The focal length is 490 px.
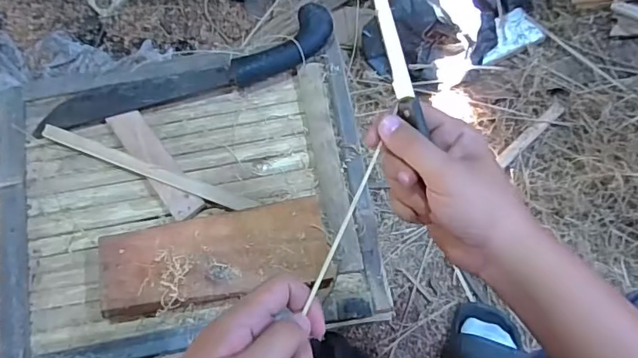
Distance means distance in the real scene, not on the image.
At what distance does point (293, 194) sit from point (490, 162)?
0.848ft

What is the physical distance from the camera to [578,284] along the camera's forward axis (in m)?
0.32

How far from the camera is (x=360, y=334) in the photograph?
82.6cm

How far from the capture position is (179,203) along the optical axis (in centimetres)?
53.6

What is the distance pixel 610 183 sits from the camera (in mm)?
854

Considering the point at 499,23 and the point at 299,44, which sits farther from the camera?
the point at 499,23

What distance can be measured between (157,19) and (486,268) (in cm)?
95.0

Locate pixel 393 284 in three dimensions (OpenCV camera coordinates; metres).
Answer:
(0.131, 0.186, 0.866)

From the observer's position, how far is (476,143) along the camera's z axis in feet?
1.17

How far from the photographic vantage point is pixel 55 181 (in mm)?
558

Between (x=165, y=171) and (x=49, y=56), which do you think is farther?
(x=49, y=56)

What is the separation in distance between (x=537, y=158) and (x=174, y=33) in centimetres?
78.7

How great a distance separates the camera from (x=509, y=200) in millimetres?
338

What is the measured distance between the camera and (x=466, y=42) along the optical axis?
3.154 ft

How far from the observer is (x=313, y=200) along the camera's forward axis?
1.717 feet

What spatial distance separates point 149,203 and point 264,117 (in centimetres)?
16.3

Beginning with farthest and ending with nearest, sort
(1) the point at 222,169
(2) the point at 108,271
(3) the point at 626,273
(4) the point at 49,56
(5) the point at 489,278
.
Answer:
(4) the point at 49,56
(3) the point at 626,273
(1) the point at 222,169
(2) the point at 108,271
(5) the point at 489,278

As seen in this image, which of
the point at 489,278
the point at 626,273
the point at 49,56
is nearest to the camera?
the point at 489,278

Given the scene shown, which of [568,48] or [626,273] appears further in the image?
[568,48]

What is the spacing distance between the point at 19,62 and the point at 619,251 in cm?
116.1

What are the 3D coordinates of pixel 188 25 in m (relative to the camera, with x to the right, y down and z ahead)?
(-0.283, -0.331, 1.064)

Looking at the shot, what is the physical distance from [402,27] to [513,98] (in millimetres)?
268

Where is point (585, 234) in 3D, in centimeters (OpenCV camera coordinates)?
(48.0, 10.0, 88.8)
